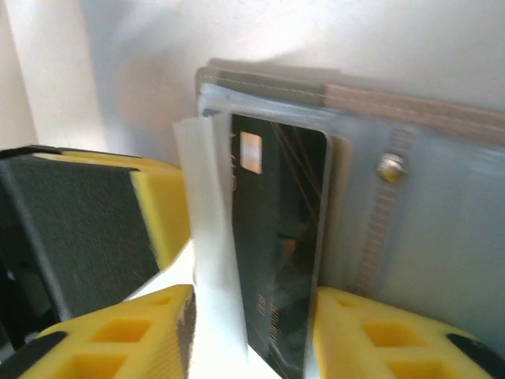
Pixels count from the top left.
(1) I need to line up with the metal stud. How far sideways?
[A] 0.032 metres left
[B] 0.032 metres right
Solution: [B]
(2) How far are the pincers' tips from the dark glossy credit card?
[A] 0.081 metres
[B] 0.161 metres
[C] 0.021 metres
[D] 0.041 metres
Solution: [C]
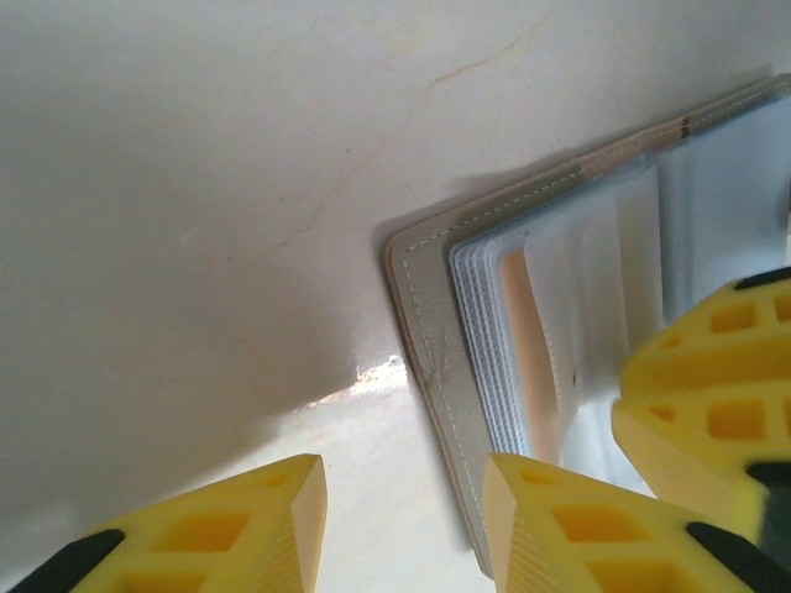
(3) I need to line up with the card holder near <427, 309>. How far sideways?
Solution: 0.005 metres right
